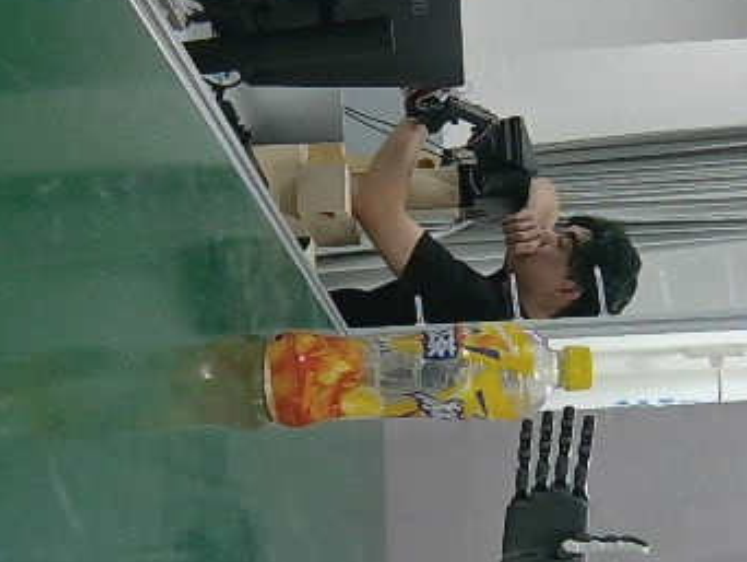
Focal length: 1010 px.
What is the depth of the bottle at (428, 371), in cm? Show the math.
True size ≈ 6.5 cm
Edge pixels: (427, 329), (430, 416)
Apparent size = sqrt((430 - 427)^2 + (416 - 329)^2) = 87 px
Distance from the camera = focal length * true size / apparent size = 1010 * 6.5 / 87 = 75.5 cm
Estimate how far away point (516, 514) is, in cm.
127.1
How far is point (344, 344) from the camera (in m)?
0.71
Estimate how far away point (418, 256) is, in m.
1.94
